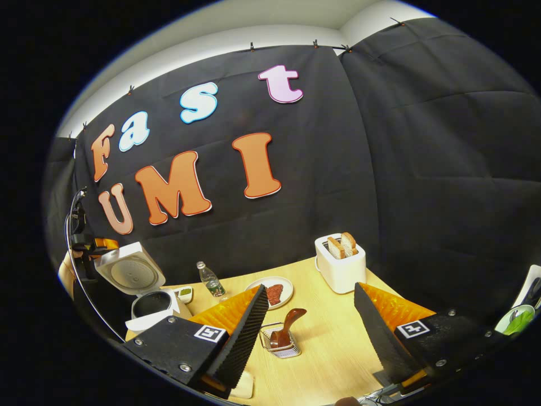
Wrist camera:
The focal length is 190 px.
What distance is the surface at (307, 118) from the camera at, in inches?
The camera is 29.2 in from the surface at (307, 118).
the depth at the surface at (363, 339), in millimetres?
The surface at (363, 339) sits about 285 mm away.
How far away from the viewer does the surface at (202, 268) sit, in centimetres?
Close to 58.2 cm.
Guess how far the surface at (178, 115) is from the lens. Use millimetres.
681 mm, roughly.
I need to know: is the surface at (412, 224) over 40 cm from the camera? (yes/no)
Yes.
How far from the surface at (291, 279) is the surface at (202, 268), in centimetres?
About 36.4 cm apart.
